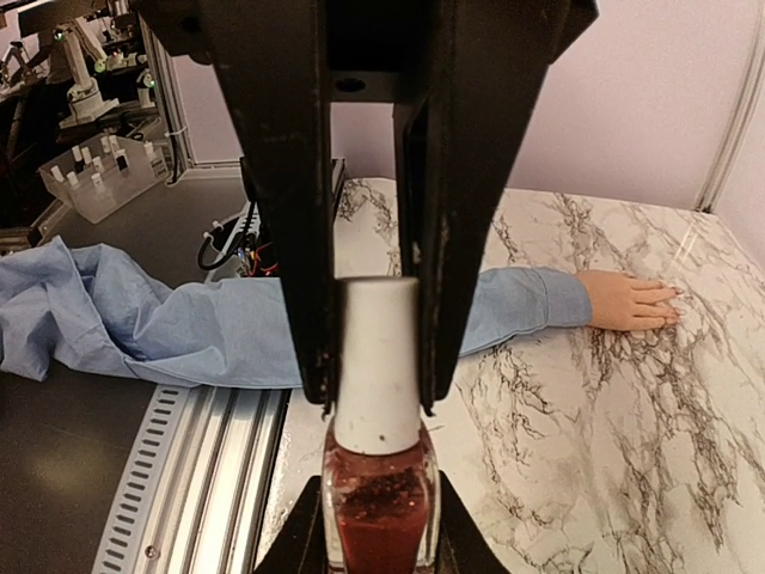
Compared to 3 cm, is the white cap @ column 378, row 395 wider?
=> No.
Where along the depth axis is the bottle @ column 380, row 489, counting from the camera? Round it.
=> About 6 cm from the camera.
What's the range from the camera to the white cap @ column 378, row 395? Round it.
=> The white cap @ column 378, row 395 sits about 7 cm away.
